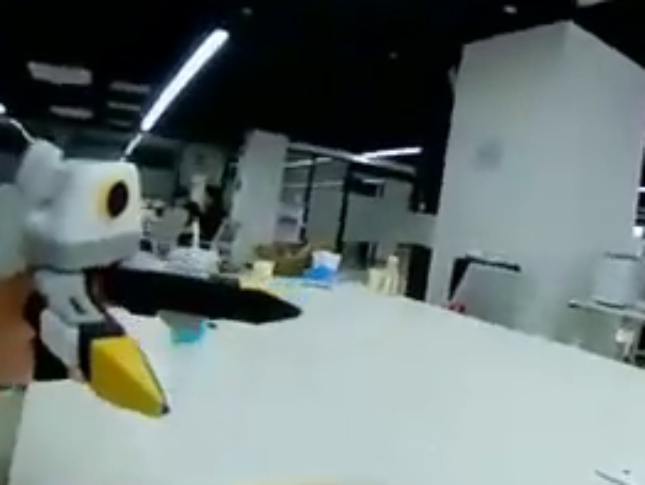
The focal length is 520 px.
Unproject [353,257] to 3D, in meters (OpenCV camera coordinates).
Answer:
(0.347, 0.166, 5.850)

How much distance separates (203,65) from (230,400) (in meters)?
5.40

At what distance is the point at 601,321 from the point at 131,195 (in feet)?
10.65

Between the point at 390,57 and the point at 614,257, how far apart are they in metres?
2.92

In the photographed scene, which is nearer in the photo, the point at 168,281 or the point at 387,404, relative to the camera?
the point at 168,281

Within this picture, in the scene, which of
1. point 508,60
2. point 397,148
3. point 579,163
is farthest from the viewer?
point 397,148

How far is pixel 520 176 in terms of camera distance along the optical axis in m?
3.17

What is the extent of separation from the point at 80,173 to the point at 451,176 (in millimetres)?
3669

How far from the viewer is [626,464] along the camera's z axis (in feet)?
1.60

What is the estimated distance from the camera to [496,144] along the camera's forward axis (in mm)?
3414

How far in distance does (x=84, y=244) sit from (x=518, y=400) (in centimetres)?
68.1

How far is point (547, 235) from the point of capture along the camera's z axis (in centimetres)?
295.4

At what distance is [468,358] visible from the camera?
102.2 centimetres

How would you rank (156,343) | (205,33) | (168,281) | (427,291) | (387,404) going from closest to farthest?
(168,281) < (387,404) < (156,343) < (427,291) < (205,33)

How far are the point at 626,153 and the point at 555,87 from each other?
2.783ft

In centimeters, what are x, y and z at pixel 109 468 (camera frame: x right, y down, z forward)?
(-20.2, 19.3, 41.0)

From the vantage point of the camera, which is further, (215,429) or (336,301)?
(336,301)

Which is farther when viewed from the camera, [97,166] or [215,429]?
[215,429]

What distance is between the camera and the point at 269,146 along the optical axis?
6.35 m

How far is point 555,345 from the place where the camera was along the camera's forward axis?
4.029 ft

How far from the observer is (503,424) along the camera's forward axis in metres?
0.63

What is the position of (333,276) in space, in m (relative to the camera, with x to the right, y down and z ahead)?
(0.042, 0.130, 1.975)

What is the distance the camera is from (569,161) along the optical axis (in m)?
3.01
